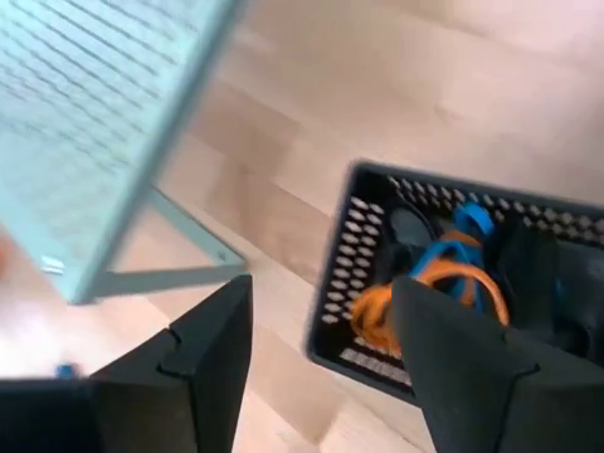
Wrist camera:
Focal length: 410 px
Is it the spot at 22,349 or the spot at 397,170 that's closer to the camera? Answer in a sentence.
Answer:
The spot at 22,349 and the spot at 397,170 differ in depth, and the closer of them is the spot at 397,170.
Tell me the distance from the viewpoint to the spot at 379,410. (Unit: mm) Answer in a sentence.
Answer:
The spot at 379,410 is at a depth of 260 mm.
Camera-to-spot at 176,276 range in mm? Answer in a sentence.
Answer:
From where the picture was taken, the spot at 176,276 is about 238 mm away.
Find the depth of the spot at 157,286. (Unit: mm) Answer in a sentence.
Answer:
The z-distance from the camera to the spot at 157,286 is 227 mm.
Estimate the camera's range to the spot at 482,67. (Unit: mm) Answer in a sentence.
Answer:
The range from the camera to the spot at 482,67 is 246 mm.
Work out how far the spot at 571,308 is from the camera's viewpoint. (Unit: mm) Answer in a sentence.
Answer:
As far as I can tell, the spot at 571,308 is 221 mm from the camera.
What's the spatial distance between the spot at 571,308 and the spot at 157,286 in mm? Answer in a sentence.
Answer:
In the real scene, the spot at 571,308 and the spot at 157,286 are separated by 225 mm, point to point.
